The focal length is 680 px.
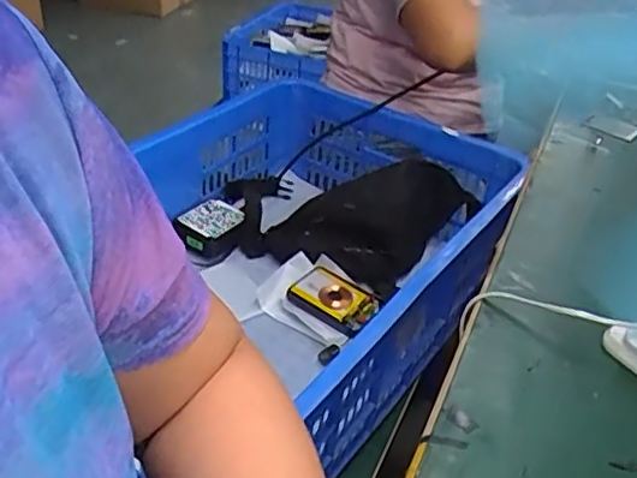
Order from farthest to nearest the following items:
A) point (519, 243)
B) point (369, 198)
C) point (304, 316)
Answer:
point (369, 198), point (304, 316), point (519, 243)

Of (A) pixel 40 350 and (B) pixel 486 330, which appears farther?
(B) pixel 486 330

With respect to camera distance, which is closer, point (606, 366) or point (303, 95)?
point (606, 366)

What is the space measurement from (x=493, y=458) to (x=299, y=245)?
0.512 m

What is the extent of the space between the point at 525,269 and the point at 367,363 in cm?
16.4

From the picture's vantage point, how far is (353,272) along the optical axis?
2.807ft

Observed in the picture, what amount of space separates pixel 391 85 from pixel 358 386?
2.067 ft

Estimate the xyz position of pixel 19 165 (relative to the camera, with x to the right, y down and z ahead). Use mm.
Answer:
(-108, -27, 247)

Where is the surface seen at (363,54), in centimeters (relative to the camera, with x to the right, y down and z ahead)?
(7.4, -30.2, 111.4)

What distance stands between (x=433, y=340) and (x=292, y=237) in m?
0.247

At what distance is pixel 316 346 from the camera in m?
0.788

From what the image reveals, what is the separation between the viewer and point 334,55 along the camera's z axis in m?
1.147

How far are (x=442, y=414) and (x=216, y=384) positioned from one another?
0.543 ft

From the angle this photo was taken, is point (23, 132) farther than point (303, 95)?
No

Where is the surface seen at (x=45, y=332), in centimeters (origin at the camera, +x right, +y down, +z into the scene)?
(-10.1, 3.5, 25.3)

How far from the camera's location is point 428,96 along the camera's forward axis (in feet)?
3.776

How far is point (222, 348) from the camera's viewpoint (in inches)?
15.71

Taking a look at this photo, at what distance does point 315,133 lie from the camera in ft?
3.337

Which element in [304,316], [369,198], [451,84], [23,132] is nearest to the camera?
[23,132]

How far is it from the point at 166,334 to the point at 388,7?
795 millimetres

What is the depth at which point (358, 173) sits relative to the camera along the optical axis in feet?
3.314

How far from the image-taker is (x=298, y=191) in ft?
3.418

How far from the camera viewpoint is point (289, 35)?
69.66 inches
